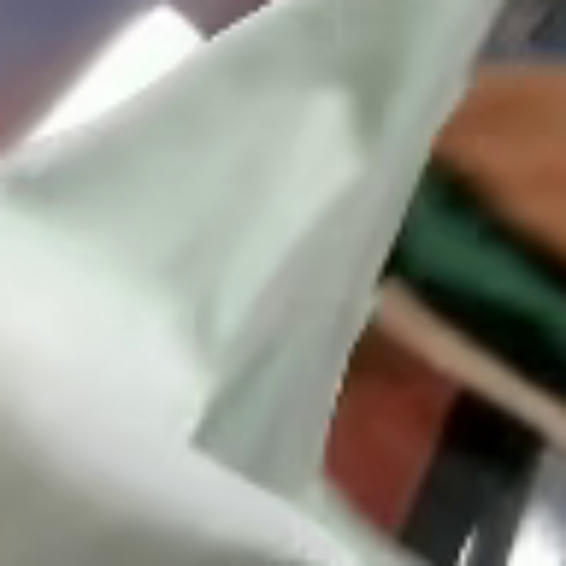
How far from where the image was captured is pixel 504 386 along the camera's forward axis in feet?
3.024

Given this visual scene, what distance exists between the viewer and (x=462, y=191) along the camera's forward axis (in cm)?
89.8

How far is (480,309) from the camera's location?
0.894 m

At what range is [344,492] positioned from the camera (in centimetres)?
83.6

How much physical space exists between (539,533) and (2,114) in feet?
1.353

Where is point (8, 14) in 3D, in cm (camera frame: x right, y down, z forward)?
(-16.3, -15.9, 87.5)

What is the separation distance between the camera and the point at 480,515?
0.884 meters

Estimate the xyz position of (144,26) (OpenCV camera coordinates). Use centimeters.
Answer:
(-8.9, -16.5, 94.4)

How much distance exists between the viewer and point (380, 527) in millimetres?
837

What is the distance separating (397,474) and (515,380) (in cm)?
11.5

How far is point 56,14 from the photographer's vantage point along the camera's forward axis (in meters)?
0.900

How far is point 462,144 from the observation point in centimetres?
91.0

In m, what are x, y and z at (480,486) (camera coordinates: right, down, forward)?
(0.127, 0.130, 0.898)

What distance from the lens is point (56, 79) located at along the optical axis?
87.5 centimetres
